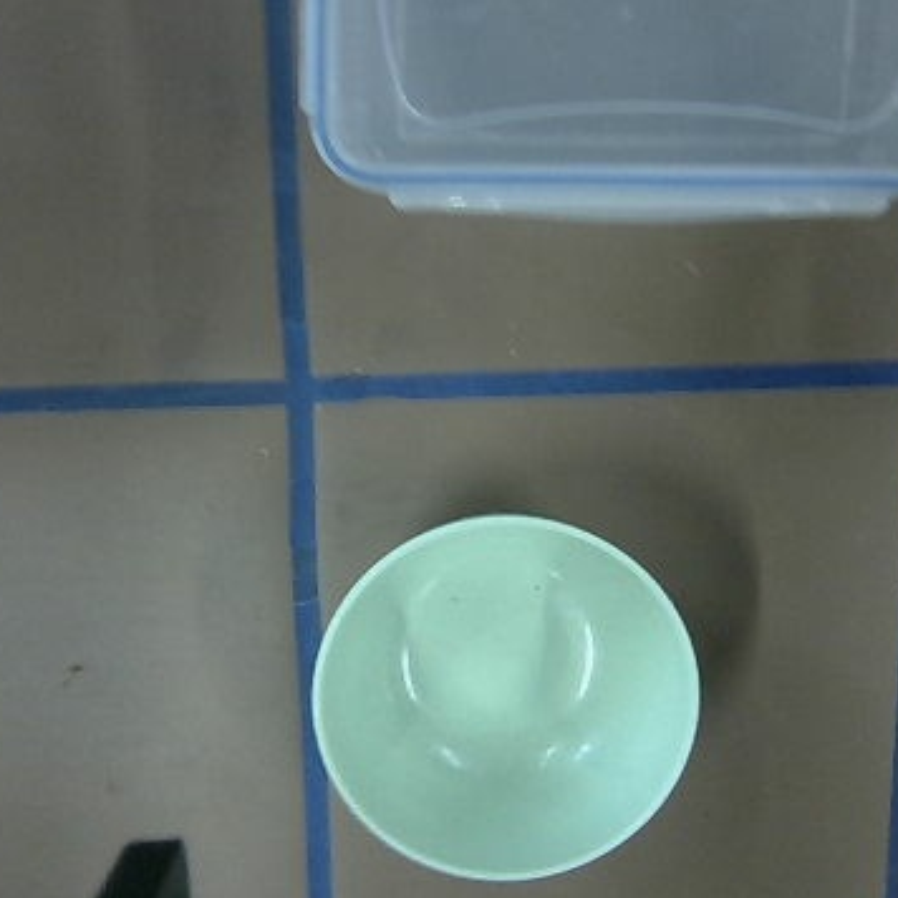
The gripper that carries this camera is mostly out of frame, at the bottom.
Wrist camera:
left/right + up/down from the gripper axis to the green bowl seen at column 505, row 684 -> Right 0.8 cm and down 7.2 cm.
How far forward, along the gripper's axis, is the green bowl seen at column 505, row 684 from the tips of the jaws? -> 29.6 cm.
